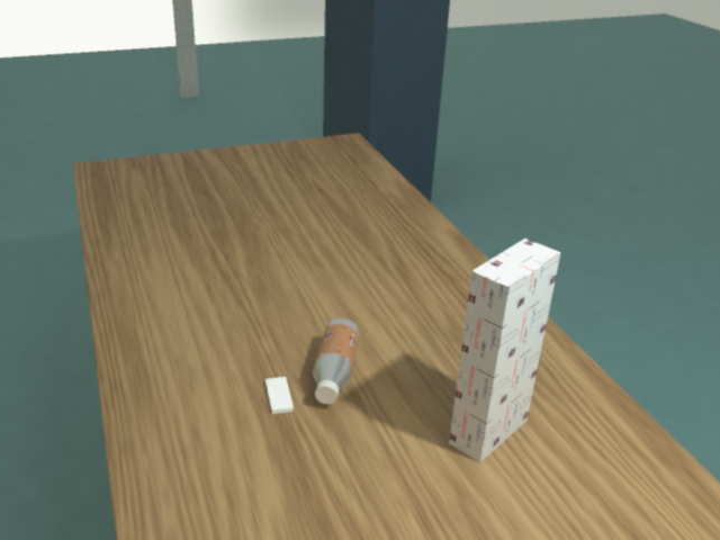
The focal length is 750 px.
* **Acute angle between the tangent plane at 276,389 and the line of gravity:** 90°
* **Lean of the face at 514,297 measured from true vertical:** 0°
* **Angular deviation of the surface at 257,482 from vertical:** 90°
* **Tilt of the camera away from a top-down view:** 59°
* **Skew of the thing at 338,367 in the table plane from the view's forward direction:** 6°
